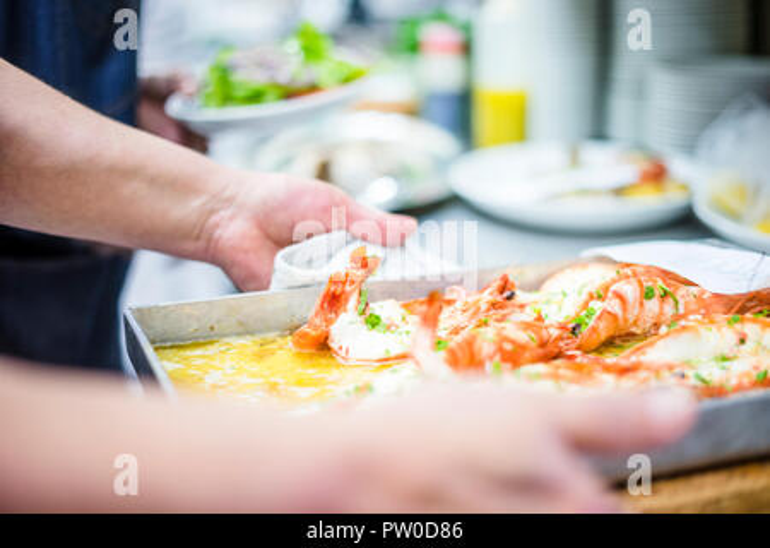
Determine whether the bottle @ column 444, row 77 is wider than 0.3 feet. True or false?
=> false
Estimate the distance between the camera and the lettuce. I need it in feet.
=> 4.5 feet
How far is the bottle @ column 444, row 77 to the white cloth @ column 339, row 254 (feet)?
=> 2.2 feet
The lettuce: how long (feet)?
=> 0.7 feet
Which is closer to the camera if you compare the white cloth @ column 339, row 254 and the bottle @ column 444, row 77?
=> the white cloth
